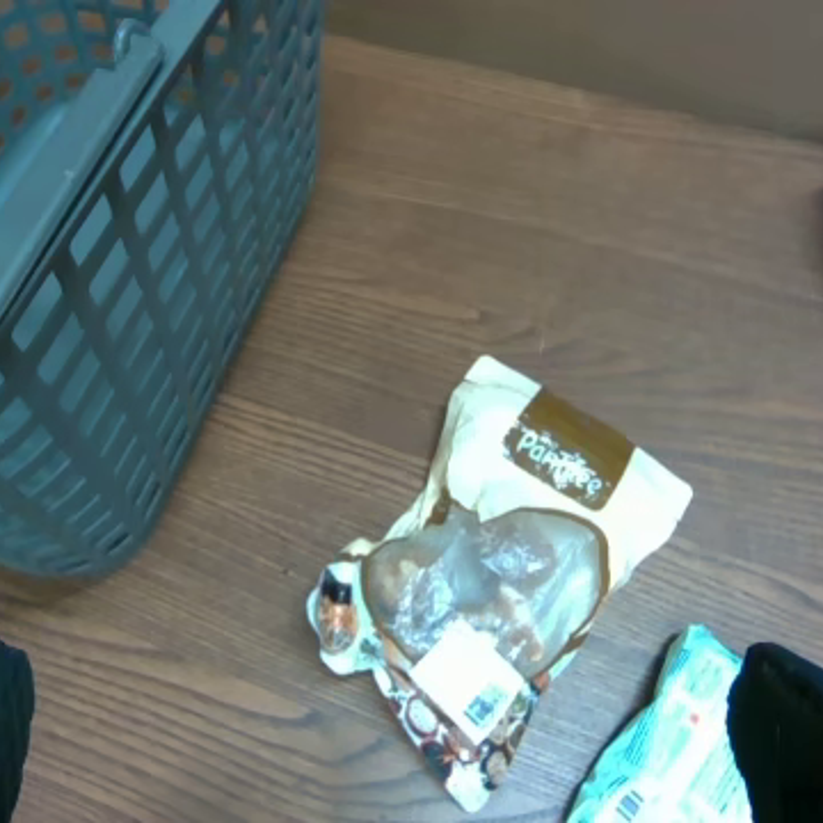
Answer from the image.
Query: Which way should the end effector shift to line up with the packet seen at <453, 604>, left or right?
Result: Right.
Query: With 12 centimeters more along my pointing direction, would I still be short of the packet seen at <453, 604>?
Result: Yes.
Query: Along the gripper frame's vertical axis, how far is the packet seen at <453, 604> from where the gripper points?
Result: Down by 18.8 centimeters.
